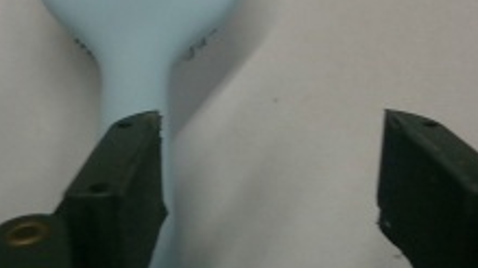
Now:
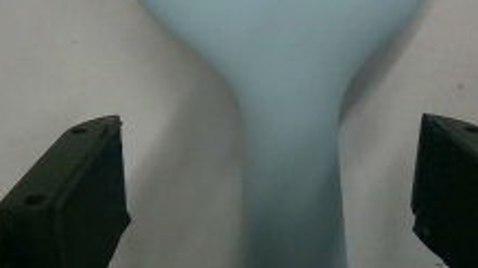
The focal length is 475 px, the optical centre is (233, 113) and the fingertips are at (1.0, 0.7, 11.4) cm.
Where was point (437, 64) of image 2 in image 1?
[254, 83]
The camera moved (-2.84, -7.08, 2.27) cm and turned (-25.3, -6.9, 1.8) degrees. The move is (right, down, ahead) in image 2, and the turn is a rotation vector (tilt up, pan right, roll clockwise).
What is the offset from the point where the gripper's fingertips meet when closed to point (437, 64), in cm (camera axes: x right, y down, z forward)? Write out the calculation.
Match in image 1: (254, 83)
Lens distortion: small
With the camera's turn undone = (254, 83) rotated by (25.3, 6.9, -1.8) degrees = (315, -154)
Parallax in y = -154 - 64 = -218 px
Pixels from centre = -154 - 113 = -267 px
Depth = (focal length × move down - pixels from centre × move ahead) / parallax = (475 × (-7.08) - (-267) × 2.27) / (-218) = (-3363 - (-606.09)) / (-218) = -2756.91 / (-218) = 12.6 cm
Right of the camera = (x - centre x) × depth / focal length = (437 - 233) × 12.6 / 475 = 5.4 cm
Down from the camera = (y - centre y) × depth / focal length = (64 - 113) × 12.6 / 475 = -1.3 cm
From the fingertips = (right, down, depth) - fingertips = (5.4, -1.3, 12.6) - (1.0, 0.7, 11.4) = (4.4, -2.0, 1.2) cm
Would the fingertips close on that exact spot? no
